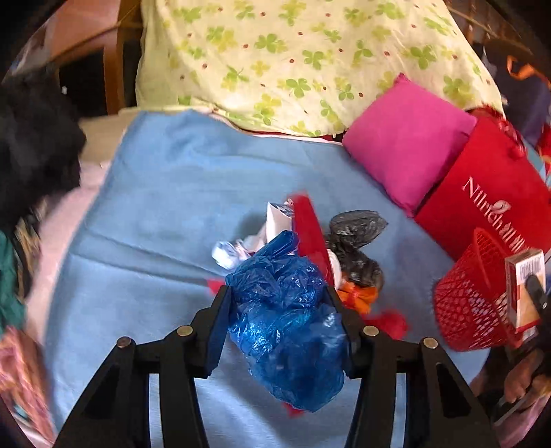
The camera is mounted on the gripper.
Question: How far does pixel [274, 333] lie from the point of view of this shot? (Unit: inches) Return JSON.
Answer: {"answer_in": 3.3}

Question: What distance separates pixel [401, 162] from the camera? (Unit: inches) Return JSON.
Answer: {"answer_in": 16.8}

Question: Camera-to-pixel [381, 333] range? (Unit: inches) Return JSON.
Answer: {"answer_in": 2.8}

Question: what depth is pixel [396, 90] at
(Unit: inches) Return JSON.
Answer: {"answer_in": 18.0}

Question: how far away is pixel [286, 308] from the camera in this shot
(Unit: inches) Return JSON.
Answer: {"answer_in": 3.5}

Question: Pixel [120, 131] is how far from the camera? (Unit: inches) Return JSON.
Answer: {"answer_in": 17.1}

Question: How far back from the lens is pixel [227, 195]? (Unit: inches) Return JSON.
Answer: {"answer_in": 15.2}

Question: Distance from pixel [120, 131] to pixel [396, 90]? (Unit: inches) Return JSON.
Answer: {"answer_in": 33.2}

